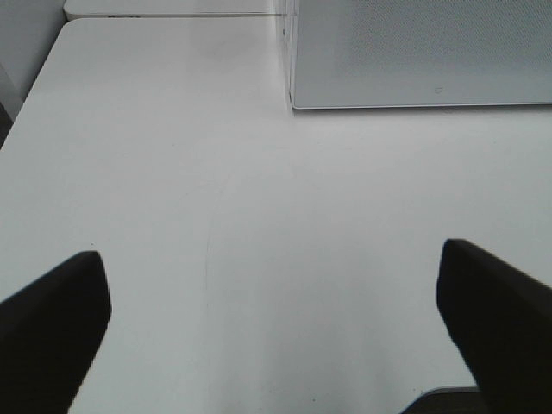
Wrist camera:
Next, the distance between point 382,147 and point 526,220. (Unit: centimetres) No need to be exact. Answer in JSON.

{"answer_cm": 16}

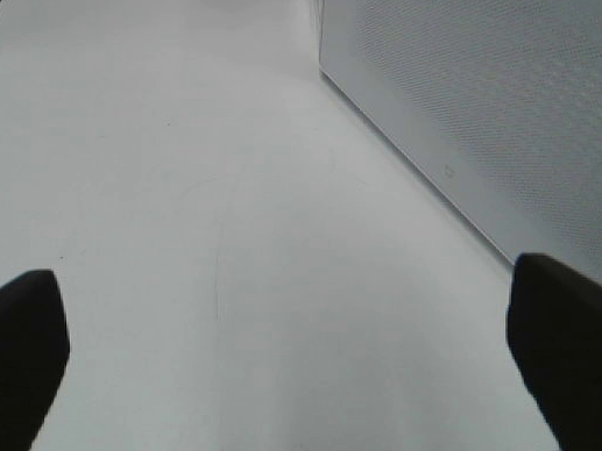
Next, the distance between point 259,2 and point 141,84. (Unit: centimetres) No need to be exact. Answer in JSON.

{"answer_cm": 17}

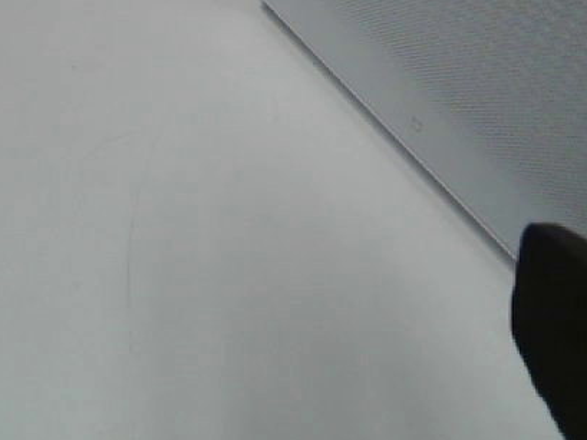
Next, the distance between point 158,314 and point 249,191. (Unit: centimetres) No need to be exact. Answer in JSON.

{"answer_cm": 10}

